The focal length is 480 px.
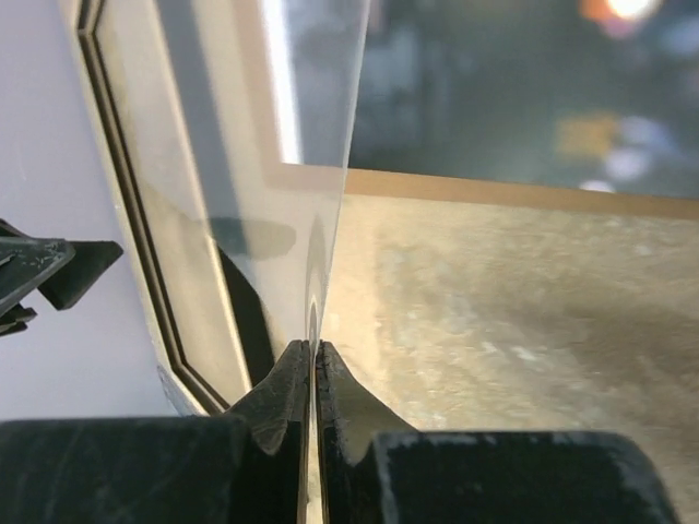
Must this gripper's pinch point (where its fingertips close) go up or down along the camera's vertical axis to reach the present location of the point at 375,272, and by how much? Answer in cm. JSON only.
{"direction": "up", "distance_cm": 2.4}

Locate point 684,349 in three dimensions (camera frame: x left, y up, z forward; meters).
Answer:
(-0.069, -0.018, 0.101)

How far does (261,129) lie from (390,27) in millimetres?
104

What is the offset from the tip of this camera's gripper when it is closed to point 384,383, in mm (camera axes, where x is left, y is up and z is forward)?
(-26, -24, 56)

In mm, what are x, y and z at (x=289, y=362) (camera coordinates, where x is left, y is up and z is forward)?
(15, -25, 117)

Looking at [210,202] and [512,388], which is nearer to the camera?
[512,388]

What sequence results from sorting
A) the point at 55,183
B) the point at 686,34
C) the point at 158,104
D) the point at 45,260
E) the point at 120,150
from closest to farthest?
the point at 686,34, the point at 45,260, the point at 158,104, the point at 120,150, the point at 55,183

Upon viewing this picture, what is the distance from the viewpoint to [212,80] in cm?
26.2

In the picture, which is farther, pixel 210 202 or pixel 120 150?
pixel 120 150

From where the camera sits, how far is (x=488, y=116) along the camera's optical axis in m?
0.12

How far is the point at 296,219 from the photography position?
227mm

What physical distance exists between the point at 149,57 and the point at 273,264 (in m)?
0.22

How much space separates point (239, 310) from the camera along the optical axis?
308mm

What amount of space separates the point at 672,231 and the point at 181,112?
12.20 inches

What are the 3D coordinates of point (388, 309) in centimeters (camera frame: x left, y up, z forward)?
(-1.5, -1.9, 18.6)

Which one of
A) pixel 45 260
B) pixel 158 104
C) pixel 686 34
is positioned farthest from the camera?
pixel 158 104

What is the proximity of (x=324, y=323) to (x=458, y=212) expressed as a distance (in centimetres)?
11.4

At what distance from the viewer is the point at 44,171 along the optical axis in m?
0.72

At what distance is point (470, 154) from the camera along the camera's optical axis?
12.8cm

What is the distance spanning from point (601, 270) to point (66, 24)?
0.86 meters

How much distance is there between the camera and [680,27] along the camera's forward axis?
8.4cm

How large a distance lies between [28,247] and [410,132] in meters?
0.28

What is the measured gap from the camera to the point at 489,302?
0.466 ft

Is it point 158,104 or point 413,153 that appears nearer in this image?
point 413,153

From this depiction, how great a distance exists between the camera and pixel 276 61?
0.642 feet

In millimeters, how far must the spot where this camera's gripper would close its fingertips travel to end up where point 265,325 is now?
161

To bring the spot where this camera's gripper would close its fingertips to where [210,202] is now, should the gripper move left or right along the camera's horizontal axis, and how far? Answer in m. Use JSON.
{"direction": "left", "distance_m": 0.088}
